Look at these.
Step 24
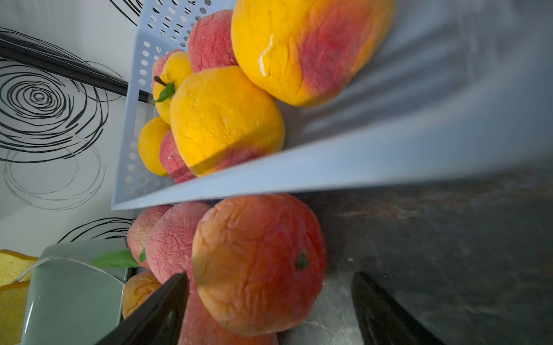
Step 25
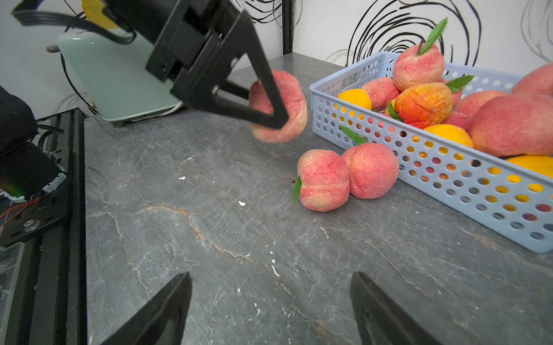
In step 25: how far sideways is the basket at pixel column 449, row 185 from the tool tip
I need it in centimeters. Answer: right 21.4
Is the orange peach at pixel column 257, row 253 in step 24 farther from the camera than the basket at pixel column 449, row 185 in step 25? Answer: No
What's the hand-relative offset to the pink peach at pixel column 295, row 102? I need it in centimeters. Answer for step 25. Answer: right 2.0, then up 6.3, then forward 11.5
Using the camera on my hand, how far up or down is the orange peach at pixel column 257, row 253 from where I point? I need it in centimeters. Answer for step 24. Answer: up 2.9
